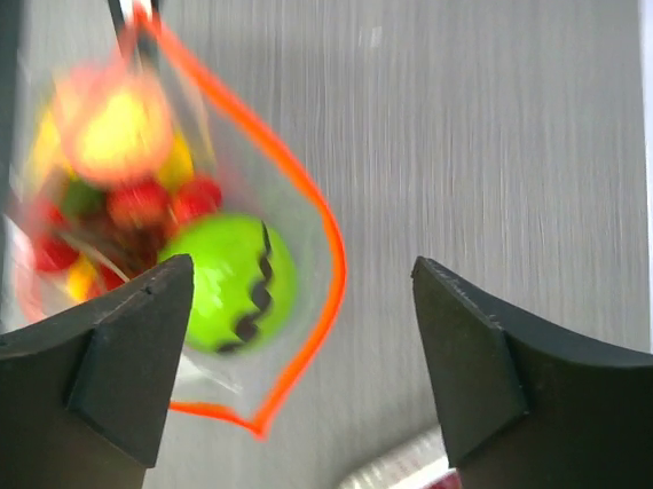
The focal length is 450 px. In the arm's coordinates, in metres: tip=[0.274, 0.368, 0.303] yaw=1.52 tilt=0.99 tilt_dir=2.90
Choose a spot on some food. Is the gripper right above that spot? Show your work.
Food: pixel (245, 280)
Going straight down, the gripper lands at: (255, 262)
Gap right in the picture ≈ -0.006 m
Gap up in the picture ≈ -0.009 m
Picture right, in the arm's axes = (cos(yaw), sin(yaw)) = (cos(1.52), sin(1.52)) = (0.051, 0.999)
Picture up, in the arm's axes = (-sin(yaw), cos(yaw)) = (-0.999, 0.051)
Move = gap right × picture right + gap up × picture up = -0.006 × (0.051, 0.999) + (-0.009) × (-0.999, 0.051) = (0.009, -0.006) m
Target = tip + move = (0.274, 0.368) + (0.009, -0.006) = (0.283, 0.362) m
Length of the move = √(0.009² + (-0.006)²) = 0.011 m
Lined up (within 0.02 m)? 0.011 < 0.02, so yes
